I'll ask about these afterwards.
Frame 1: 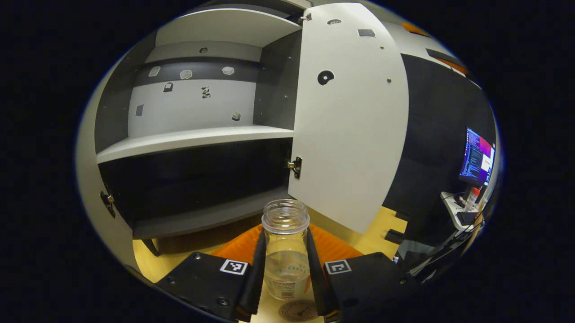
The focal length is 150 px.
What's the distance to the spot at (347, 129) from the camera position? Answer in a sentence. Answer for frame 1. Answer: Relative to the camera, the spot at (347, 129) sits at a depth of 231 mm.
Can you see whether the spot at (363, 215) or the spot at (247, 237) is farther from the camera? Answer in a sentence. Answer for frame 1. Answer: Out of the spot at (363, 215) and the spot at (247, 237), the one further from the camera is the spot at (363, 215).
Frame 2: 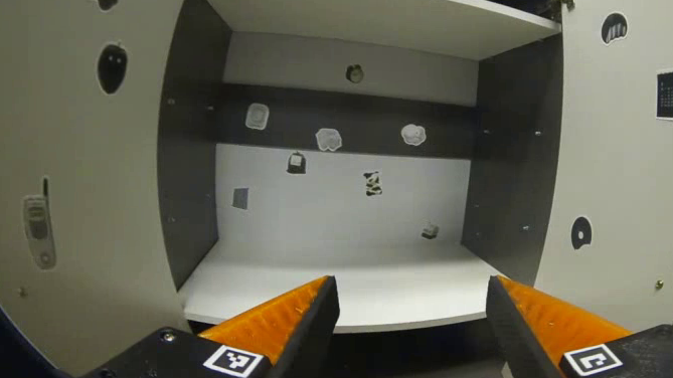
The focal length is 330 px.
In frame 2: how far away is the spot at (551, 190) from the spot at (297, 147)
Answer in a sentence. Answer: As the crow flies, the spot at (297, 147) to the spot at (551, 190) is 416 mm.
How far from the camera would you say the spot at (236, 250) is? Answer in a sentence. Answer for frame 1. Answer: Relative to the camera, the spot at (236, 250) sits at a depth of 86 mm.
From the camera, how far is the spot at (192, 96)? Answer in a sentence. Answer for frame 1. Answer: The camera sees the spot at (192, 96) at a depth of 354 mm.
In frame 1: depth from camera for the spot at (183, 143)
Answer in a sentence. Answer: The distance from the camera to the spot at (183, 143) is 181 mm.
